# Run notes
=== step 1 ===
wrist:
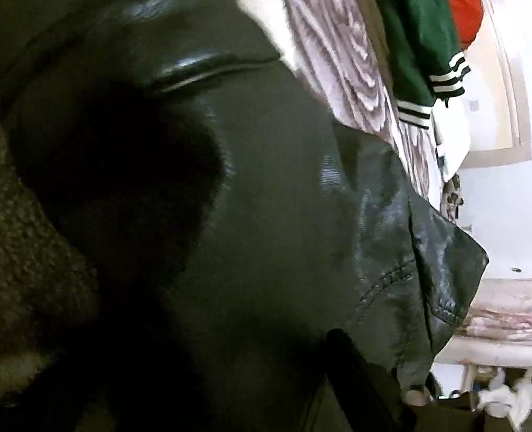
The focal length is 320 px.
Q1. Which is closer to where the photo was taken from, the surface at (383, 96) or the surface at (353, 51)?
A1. surface at (353, 51)

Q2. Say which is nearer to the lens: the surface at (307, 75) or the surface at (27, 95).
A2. surface at (27, 95)

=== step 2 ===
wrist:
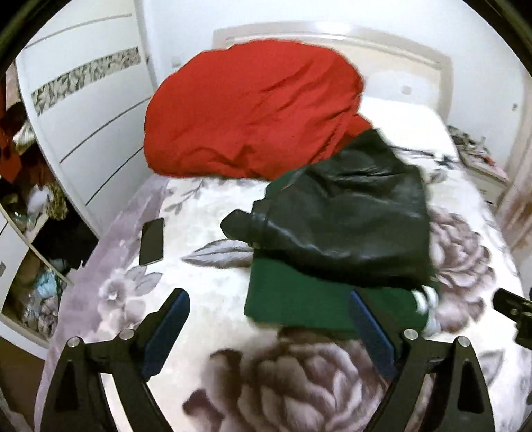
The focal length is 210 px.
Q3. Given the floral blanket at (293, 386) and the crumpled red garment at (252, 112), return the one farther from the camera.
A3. crumpled red garment

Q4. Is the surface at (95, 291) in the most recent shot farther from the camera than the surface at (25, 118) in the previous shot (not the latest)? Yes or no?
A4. Yes.

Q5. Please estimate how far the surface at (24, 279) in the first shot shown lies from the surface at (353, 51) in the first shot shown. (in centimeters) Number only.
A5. 36.4

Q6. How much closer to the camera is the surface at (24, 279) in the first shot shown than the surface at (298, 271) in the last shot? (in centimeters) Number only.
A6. 18.2

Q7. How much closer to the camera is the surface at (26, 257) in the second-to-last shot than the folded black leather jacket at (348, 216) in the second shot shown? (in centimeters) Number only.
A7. 18.6

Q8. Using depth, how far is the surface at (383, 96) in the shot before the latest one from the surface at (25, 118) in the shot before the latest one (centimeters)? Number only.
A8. 45.1

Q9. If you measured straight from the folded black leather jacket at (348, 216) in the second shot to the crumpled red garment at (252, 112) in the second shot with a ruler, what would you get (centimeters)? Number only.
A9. 42.5

